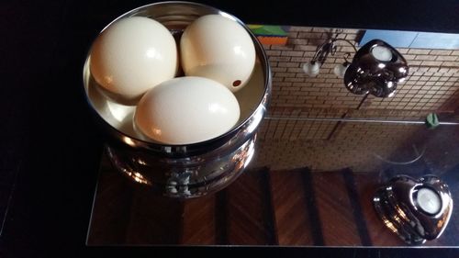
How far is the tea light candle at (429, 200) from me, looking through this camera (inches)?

~35.3 in

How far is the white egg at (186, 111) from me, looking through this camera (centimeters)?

~77.3 cm

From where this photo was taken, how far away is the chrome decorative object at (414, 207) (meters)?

~0.884 m

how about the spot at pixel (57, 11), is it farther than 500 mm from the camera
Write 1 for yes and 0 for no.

1

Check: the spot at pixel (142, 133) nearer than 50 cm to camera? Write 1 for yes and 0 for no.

0

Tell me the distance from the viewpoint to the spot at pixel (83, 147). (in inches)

~36.5 in

